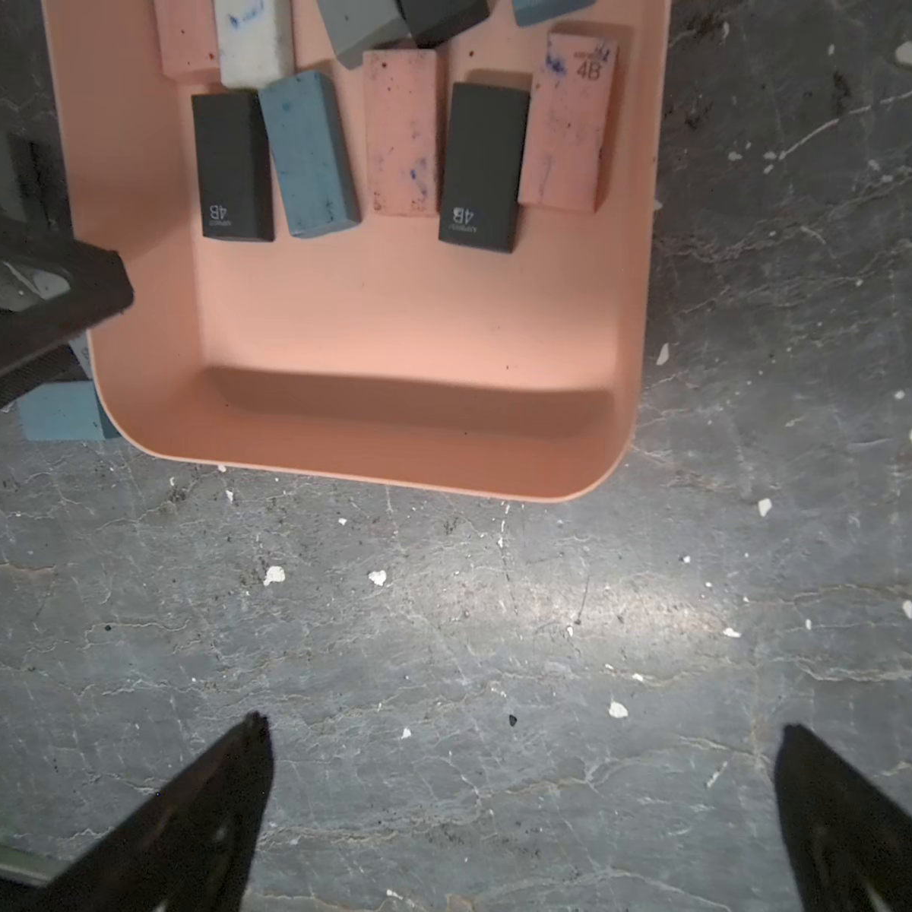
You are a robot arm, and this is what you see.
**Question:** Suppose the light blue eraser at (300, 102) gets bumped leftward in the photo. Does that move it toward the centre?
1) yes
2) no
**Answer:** 2) no

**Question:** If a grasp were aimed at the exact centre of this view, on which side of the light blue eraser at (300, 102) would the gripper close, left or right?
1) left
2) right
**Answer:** 2) right

